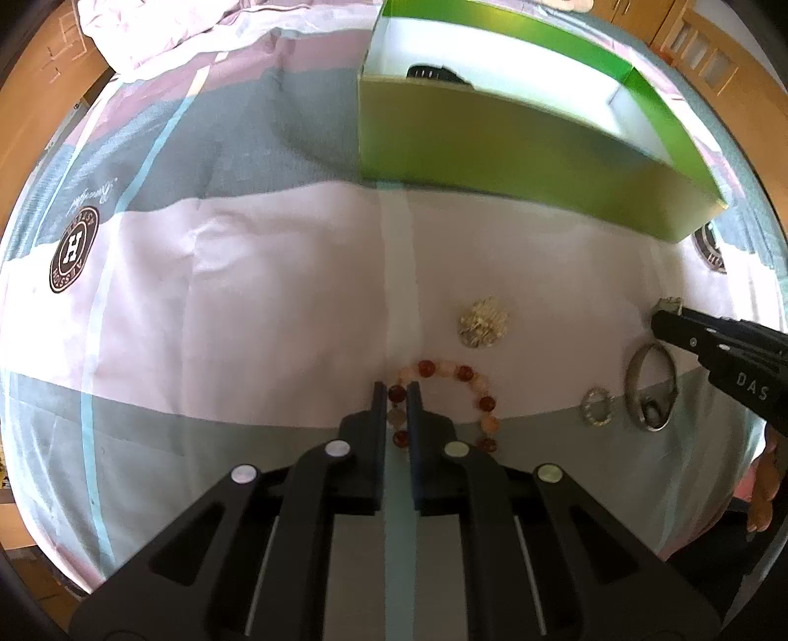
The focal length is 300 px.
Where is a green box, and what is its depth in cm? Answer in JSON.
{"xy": [625, 183], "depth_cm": 13.0}
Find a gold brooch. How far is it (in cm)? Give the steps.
Pixel: (482, 326)
Endpoints: (461, 341), (501, 309)
Apparent span = sqrt((501 - 461)^2 + (341 - 309)^2) = 51 px
Physical span ≈ 2.5 cm
Depth = focal length * physical span / apparent span = 300 * 2.5 / 51 = 14.7 cm
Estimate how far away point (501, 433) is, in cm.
13.0
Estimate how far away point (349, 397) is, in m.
0.131
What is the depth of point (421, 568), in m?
0.108
